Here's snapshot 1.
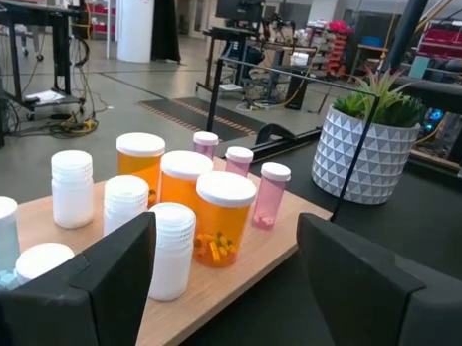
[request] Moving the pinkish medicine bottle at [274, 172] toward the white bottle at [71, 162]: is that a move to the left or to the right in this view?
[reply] Left.
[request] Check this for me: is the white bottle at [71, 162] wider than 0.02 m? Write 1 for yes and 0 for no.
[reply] 1
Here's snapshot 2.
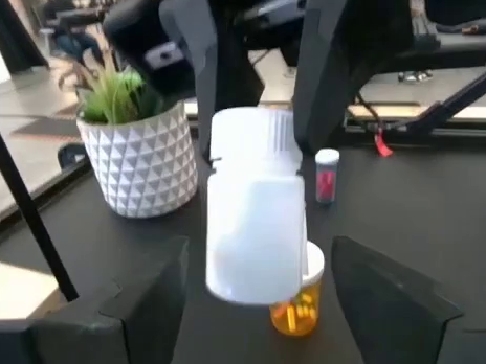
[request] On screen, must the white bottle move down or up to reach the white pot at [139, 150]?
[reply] Up.
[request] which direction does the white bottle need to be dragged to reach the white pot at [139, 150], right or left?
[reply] Left.
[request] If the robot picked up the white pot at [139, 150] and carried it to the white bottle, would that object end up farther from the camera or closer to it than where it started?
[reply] Closer.
